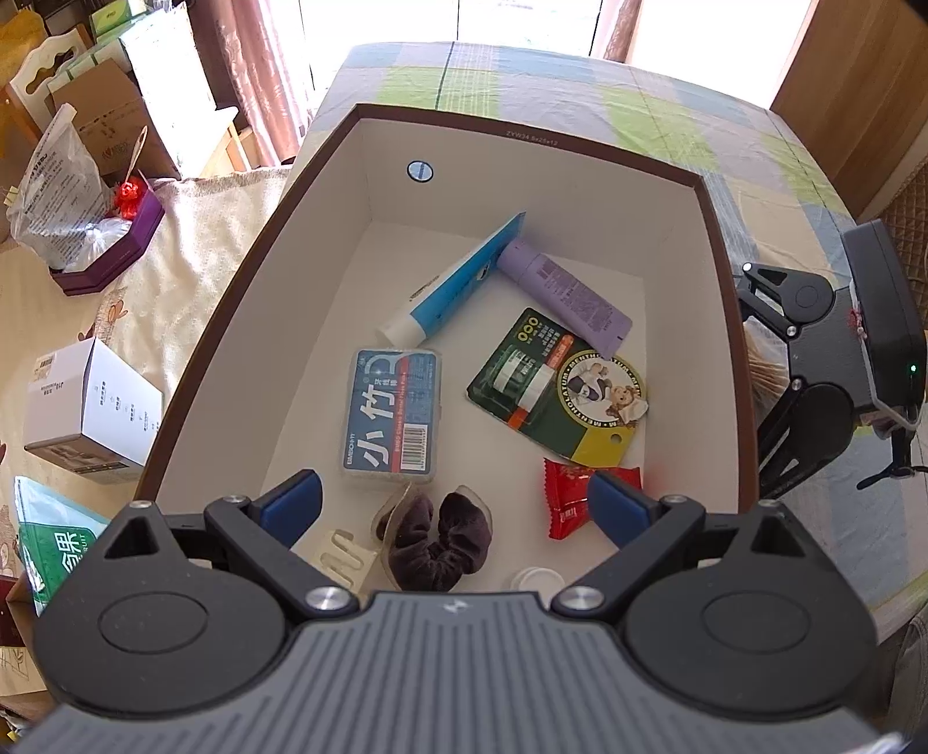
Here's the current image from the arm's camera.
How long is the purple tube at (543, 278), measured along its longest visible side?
11.2 cm.
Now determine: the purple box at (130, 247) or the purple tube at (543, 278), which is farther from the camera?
The purple box.
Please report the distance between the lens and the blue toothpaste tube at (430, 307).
28.3 cm.
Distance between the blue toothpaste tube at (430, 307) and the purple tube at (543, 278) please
8.7 cm.
